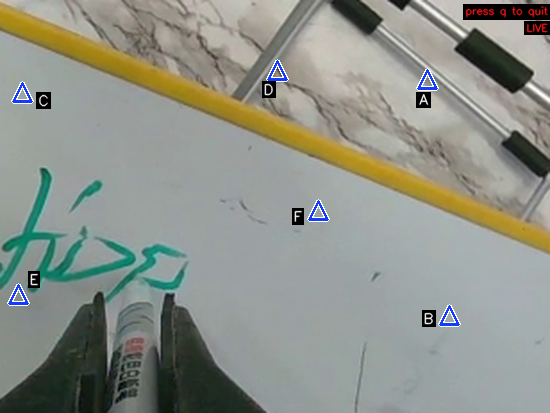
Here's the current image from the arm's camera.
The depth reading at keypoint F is 0.208 meters.
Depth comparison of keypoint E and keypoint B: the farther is keypoint B.
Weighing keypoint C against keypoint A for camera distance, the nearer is keypoint C.
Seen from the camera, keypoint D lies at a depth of 0.360 meters.
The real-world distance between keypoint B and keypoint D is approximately 0.173 meters.
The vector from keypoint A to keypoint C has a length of 0.255 meters.
